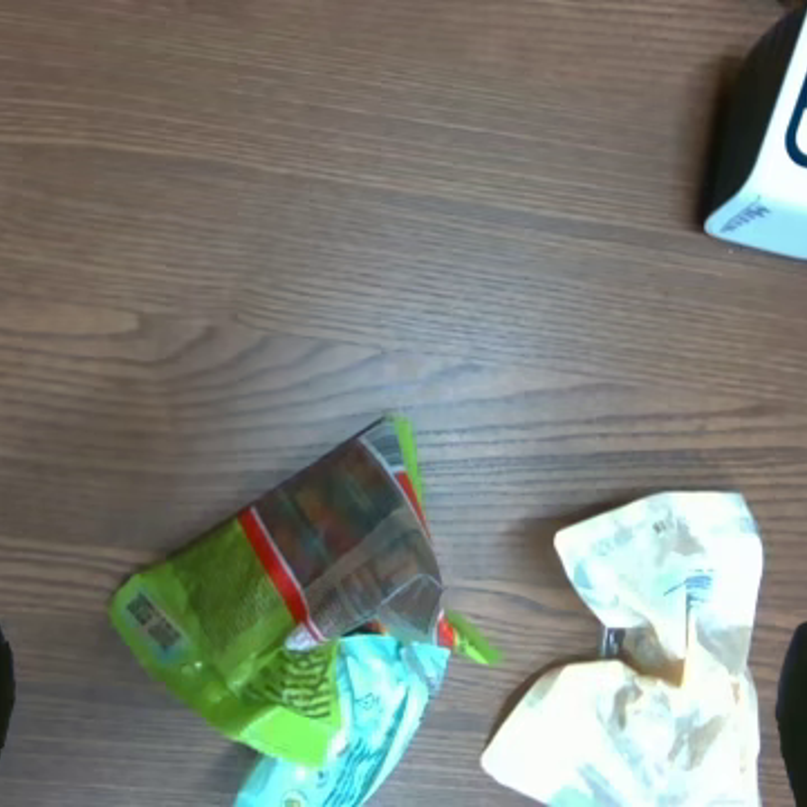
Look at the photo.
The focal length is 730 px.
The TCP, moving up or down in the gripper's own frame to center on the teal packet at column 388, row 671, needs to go 19.0 centimeters down.
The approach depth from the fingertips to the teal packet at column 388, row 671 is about 18.2 centimeters.
